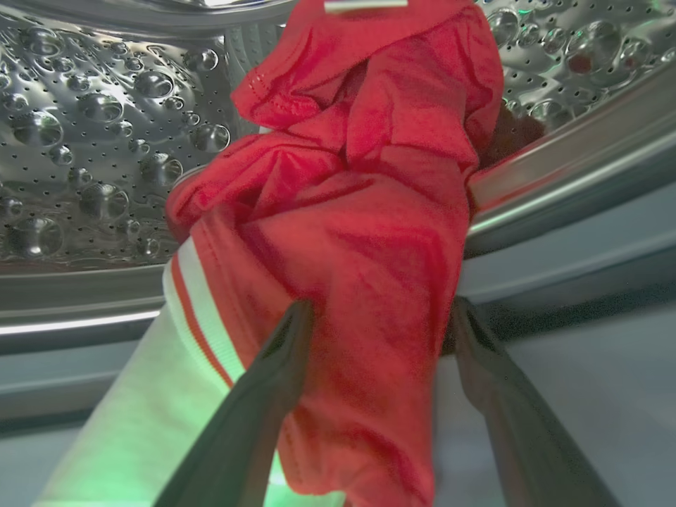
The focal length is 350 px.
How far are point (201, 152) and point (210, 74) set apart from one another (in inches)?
2.39

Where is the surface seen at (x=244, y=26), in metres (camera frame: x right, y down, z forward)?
(-0.068, -0.166, 0.264)

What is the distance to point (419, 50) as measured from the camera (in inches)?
4.89

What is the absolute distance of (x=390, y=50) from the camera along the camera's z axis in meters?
0.124

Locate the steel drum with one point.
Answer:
(31,141)

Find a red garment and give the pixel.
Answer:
(361, 212)

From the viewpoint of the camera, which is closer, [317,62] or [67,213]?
[317,62]

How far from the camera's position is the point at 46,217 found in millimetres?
217

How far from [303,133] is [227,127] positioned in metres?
0.142

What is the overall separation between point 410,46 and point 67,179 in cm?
21.9

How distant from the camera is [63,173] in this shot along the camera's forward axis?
0.226 metres

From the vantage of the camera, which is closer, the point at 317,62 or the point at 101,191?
the point at 317,62

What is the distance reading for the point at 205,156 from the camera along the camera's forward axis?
25.1 centimetres

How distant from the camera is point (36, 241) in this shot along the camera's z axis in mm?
213

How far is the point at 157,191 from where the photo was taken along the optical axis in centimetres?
24.0

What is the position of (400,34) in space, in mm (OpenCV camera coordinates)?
(23, -79, 124)

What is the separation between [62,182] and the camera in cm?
22.4

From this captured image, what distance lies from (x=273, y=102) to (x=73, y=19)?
201 mm
